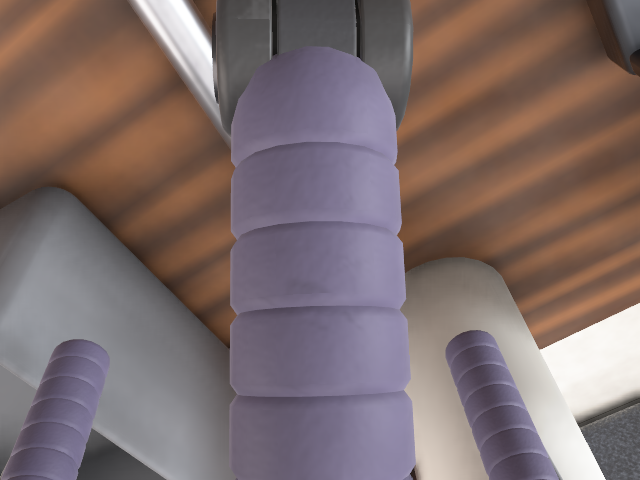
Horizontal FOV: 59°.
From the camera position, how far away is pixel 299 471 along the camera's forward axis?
0.119ft

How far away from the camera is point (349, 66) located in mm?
43

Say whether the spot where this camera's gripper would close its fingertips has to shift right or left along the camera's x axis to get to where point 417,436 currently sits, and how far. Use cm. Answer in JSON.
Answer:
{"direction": "right", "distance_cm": 4.3}

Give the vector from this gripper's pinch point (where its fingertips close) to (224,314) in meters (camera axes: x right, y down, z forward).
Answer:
(-0.035, 0.028, 0.124)

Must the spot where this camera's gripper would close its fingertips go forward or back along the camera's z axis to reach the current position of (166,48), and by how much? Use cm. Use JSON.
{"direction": "forward", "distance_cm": 3.7}

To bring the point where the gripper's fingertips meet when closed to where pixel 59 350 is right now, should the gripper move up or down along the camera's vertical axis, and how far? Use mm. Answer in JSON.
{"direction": "down", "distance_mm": 21}

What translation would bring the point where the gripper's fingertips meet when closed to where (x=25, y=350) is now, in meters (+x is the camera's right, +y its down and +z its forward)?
(-0.073, 0.025, 0.025)

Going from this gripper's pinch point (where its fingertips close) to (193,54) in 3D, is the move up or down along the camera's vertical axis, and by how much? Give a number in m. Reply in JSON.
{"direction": "up", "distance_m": 0.060}

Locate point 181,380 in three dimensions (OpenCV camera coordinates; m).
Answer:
(-0.053, 0.054, 0.217)

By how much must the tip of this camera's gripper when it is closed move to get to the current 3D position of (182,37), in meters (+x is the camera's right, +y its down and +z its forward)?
(-0.032, -0.064, 0.034)

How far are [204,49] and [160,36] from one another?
0.042 ft

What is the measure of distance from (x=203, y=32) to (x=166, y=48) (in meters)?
0.012

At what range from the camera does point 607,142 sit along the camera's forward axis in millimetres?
216

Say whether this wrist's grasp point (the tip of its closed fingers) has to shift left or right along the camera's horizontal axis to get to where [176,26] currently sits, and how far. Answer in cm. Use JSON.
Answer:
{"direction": "left", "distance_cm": 3.3}

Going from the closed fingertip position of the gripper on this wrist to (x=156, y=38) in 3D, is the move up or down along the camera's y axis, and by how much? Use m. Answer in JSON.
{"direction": "up", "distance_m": 0.064}

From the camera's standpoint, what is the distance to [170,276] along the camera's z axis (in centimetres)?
23.9

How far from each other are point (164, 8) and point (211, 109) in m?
0.033

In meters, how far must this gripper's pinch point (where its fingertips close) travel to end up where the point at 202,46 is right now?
0.077

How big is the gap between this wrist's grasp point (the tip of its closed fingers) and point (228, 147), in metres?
0.087

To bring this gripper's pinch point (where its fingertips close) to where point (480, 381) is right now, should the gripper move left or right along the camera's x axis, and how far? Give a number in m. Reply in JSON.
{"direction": "right", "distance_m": 0.047}
